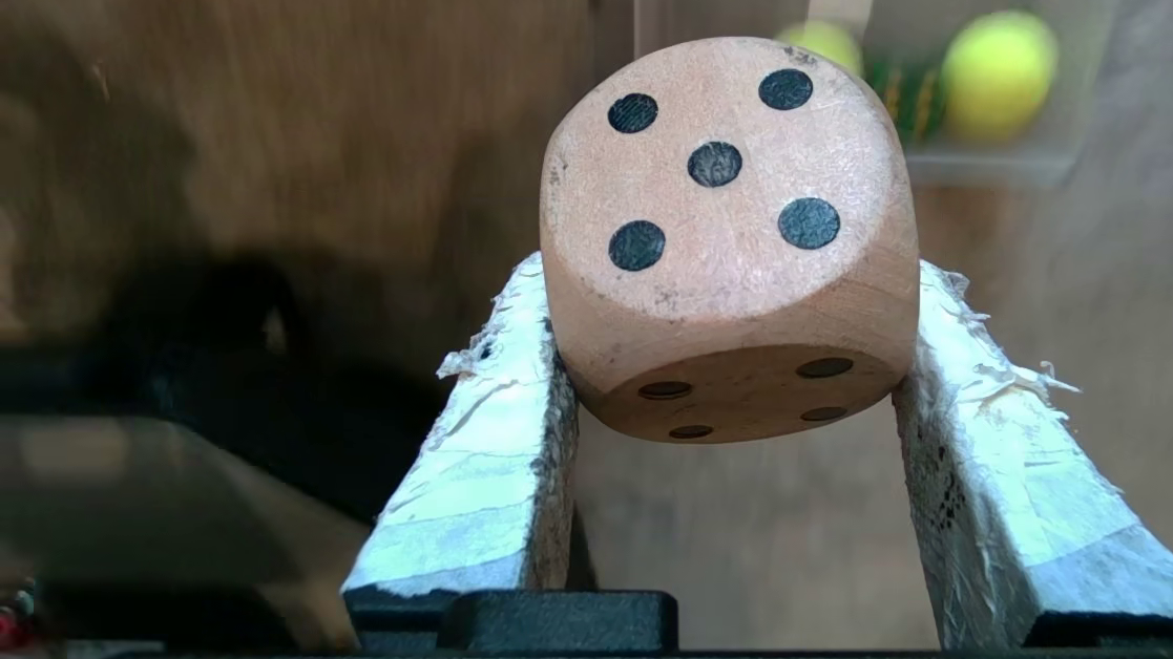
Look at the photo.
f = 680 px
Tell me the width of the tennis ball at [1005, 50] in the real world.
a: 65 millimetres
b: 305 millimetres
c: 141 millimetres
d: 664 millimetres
a
